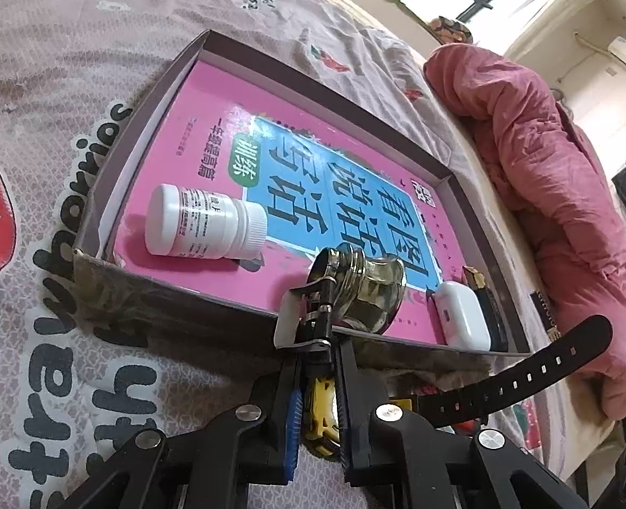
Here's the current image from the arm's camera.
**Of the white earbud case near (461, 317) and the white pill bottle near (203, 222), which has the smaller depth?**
The white pill bottle is nearer the lens.

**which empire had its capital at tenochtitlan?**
the aztec empire

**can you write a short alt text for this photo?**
a gripper reaches over a shallow box holding a few small items on a bed.

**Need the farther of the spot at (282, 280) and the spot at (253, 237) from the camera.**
The spot at (282, 280) is the more distant one.

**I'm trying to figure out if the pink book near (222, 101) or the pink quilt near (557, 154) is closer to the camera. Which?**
The pink book is closest.

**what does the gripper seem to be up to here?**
handling a shiny metallic item at the box's edge

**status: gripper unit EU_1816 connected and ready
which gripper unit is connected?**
EU_1816

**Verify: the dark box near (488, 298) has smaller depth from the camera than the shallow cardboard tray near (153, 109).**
nope

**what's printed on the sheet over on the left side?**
big dark letters

